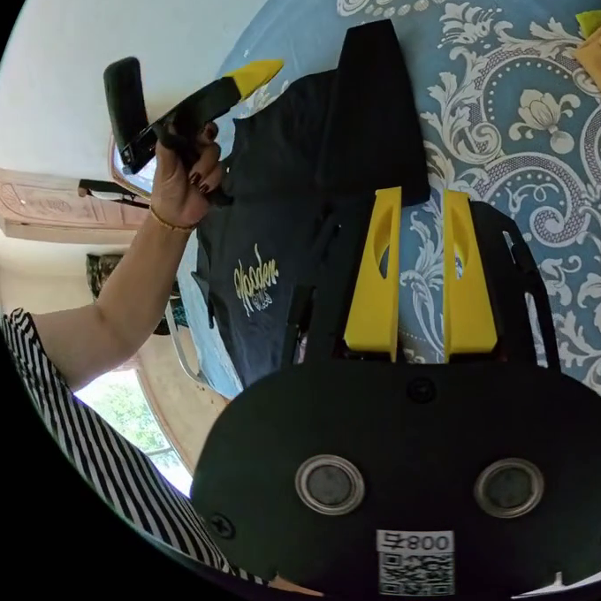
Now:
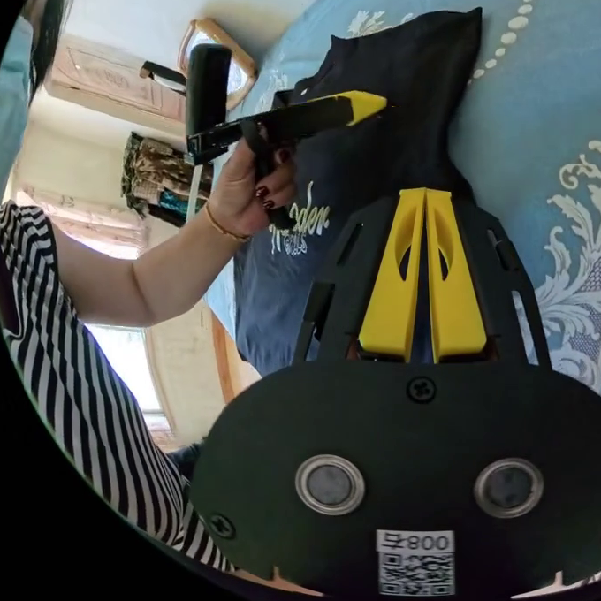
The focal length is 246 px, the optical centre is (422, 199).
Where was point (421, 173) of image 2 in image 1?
[321, 209]
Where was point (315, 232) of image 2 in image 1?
[272, 282]
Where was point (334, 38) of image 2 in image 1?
[236, 120]
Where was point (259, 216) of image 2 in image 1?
moved
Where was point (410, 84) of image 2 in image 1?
[297, 144]
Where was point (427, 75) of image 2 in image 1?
[306, 134]
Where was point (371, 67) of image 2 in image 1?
[269, 138]
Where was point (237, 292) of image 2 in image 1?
[234, 364]
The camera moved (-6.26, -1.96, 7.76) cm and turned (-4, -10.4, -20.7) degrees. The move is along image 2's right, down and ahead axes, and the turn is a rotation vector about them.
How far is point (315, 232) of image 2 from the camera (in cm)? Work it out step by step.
In image 1: (272, 282)
Lens distortion: too large to triangulate
Estimated depth: about 31.8 cm
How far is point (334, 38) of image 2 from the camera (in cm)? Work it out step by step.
In image 1: (236, 120)
Lens distortion: too large to triangulate
Estimated depth: about 36.5 cm
